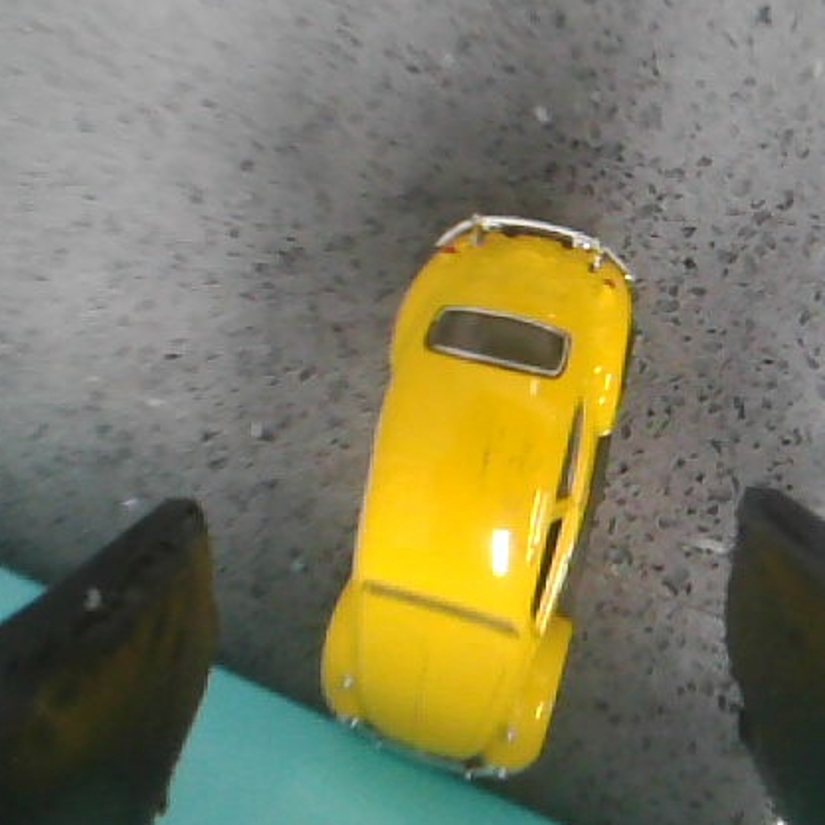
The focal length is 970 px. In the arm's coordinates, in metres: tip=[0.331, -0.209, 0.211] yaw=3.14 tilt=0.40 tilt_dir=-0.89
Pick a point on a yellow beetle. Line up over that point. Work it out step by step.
Yellow beetle: at (450, 630)
Spot straight below the gripper: (524, 525)
Offset right in the image ≈ -0.013 m
Offset up in the image ≈ -0.021 m
Image right, in the arm's axes = (cos(yaw), sin(yaw)) = (cos(3.14), sin(3.14)) = (-1.000, 0.002)
Image up, in the arm's axes = (-sin(yaw), cos(yaw)) = (-0.002, -1.000)
Move = offset right · image right + offset up · image up = -0.013 · (-1.000, 0.002) + (-0.021) · (-0.002, -1.000) = (0.013, 0.021) m
Goal = tip + move = (0.331, -0.209) + (0.013, 0.021) = (0.344, -0.188) m
Length of the move = √(0.013² + 0.021²) = 0.025 m
Lined up before moving (within 0.02 m)? 0.025 ≥ 0.02, so no
